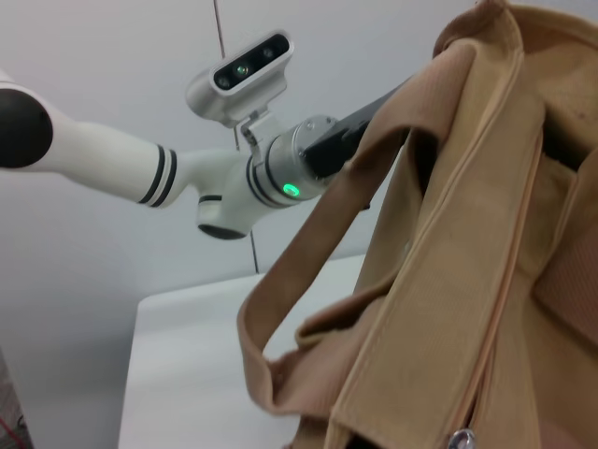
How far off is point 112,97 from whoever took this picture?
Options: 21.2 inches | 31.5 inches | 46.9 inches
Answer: 31.5 inches
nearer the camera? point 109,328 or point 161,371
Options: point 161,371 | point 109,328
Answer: point 161,371
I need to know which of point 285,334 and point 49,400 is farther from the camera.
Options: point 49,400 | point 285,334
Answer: point 49,400
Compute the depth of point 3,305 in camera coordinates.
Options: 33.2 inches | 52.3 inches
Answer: 33.2 inches
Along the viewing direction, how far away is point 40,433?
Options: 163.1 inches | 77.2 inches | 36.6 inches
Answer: 36.6 inches
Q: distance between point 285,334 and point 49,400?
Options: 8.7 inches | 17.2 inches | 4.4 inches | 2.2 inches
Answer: 17.2 inches
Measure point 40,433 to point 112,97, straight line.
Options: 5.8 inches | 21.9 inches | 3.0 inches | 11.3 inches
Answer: 21.9 inches
